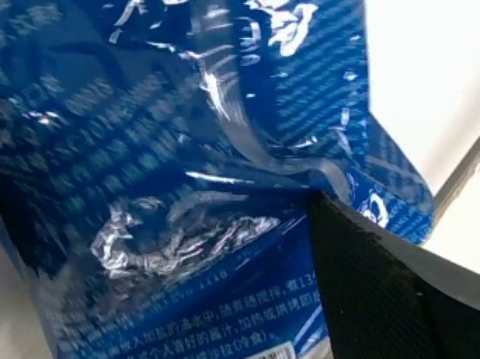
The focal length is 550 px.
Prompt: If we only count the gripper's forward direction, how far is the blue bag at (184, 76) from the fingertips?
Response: 0.5 centimeters.

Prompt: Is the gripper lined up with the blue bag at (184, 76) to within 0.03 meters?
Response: Nope.

